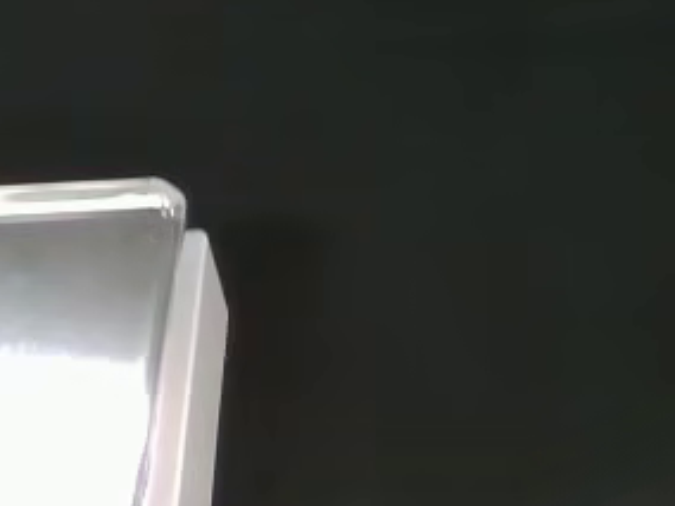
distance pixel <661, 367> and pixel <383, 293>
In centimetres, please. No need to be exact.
approximately 12cm
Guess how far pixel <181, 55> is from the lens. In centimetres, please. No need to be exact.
approximately 74cm
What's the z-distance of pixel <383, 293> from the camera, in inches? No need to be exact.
approximately 24in
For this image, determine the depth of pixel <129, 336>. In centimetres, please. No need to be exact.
approximately 51cm
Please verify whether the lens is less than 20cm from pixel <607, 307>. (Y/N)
N
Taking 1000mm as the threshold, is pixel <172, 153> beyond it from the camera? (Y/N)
N
